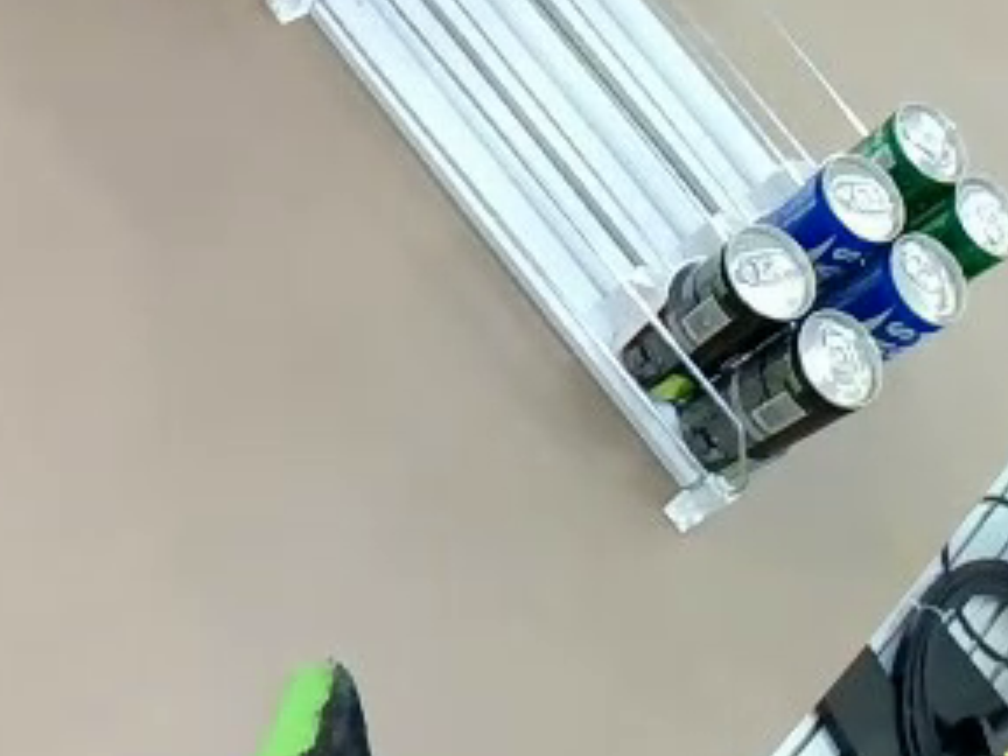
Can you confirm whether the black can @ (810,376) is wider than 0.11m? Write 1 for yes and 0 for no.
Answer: 0
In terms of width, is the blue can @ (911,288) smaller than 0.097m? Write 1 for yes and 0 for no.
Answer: 1
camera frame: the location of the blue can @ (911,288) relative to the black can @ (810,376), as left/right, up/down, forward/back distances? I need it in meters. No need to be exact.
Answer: right by 0.06m / up by 0.04m / forward by 0.03m
